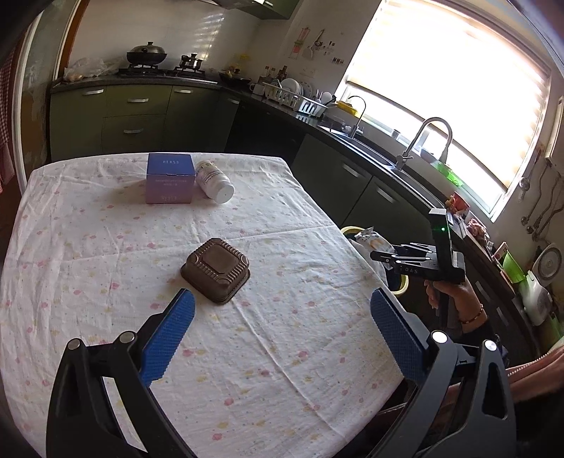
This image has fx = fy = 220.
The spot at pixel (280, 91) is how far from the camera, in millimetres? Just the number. 1303
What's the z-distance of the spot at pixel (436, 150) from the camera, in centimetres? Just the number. 106.5
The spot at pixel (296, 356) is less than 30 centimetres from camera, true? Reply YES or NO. YES
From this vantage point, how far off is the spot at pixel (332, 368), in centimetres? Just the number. 21.1
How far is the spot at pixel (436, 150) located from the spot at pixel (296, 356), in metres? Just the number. 1.475
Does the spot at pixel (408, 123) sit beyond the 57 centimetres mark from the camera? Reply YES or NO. YES
